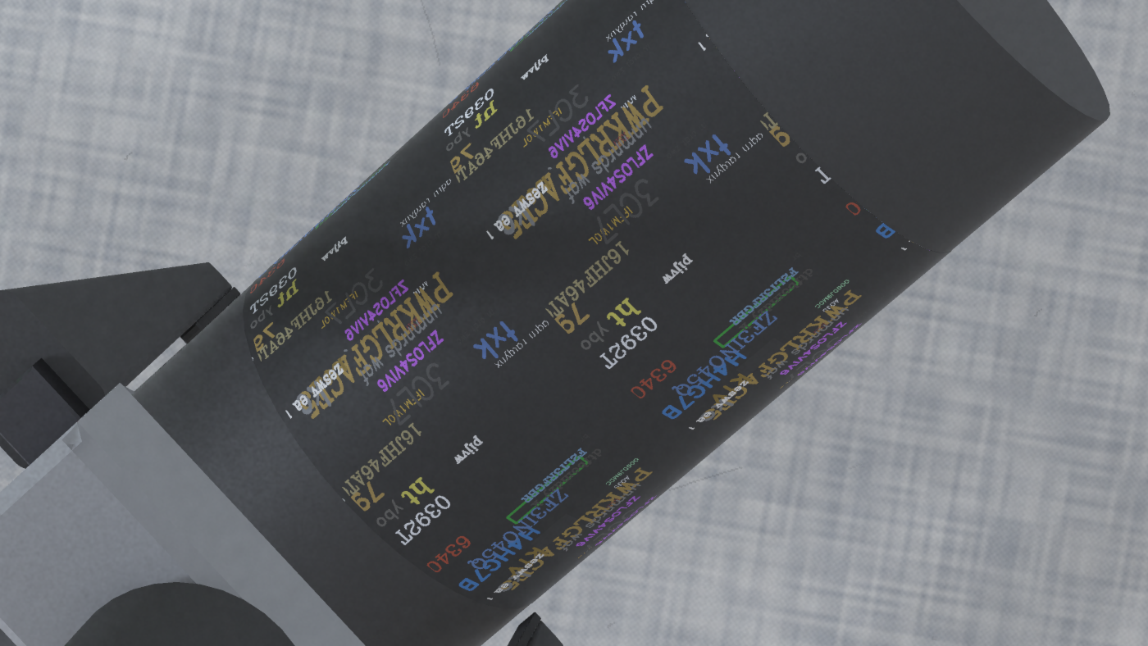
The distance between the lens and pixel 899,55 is 62.6 centimeters.
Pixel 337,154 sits 88.3 centimeters from the camera.
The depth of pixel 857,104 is 63.0 centimeters.
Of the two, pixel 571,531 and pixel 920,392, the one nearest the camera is pixel 571,531.
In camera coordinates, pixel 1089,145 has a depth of 88.4 centimeters.
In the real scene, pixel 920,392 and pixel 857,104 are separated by 26.4 centimeters, point to point.
